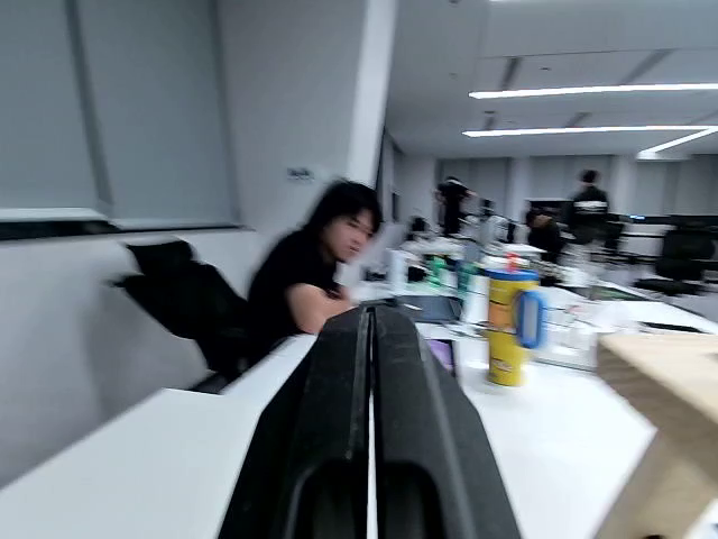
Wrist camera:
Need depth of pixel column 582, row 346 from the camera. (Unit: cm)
69.4

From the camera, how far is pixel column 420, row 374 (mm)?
67

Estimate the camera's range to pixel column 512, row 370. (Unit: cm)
60.9

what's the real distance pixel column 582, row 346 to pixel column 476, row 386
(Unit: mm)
260

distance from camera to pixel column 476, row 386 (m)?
0.616

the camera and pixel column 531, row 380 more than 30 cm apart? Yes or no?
yes

